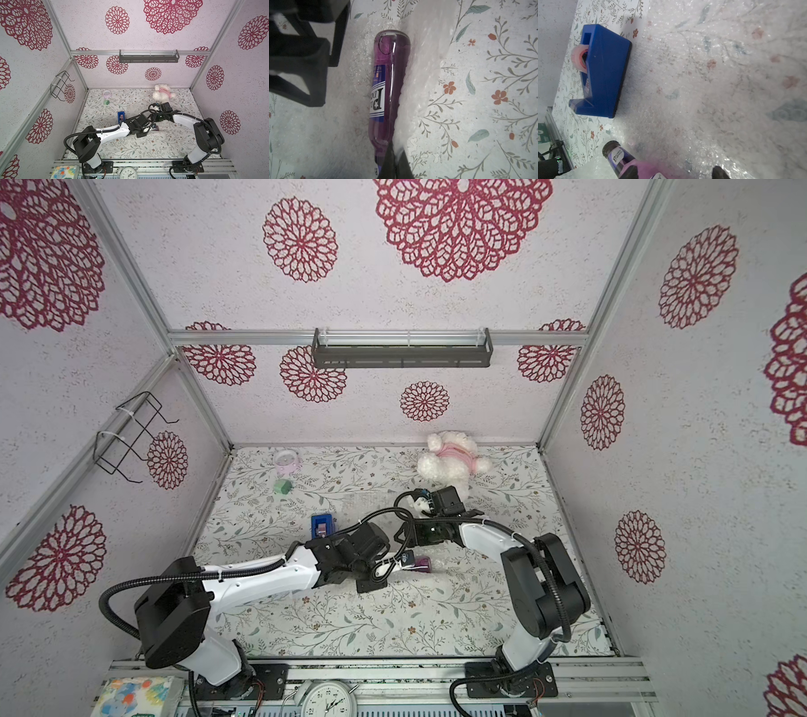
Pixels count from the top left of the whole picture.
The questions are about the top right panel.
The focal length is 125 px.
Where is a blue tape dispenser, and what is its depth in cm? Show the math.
Position in the image: (603, 70)
Edges: (585, 115), (606, 28)
Apparent size = sqrt((606 - 585)^2 + (115 - 28)^2) = 89 px
Physical size: about 14.5 cm
Distance from the camera = focal length * physical size / apparent size = 125 * 14.5 / 89 = 20.4 cm
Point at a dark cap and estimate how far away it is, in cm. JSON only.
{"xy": [610, 145], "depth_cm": 19.8}
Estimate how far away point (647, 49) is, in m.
0.22
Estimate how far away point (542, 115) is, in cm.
56.4
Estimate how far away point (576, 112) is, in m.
0.21
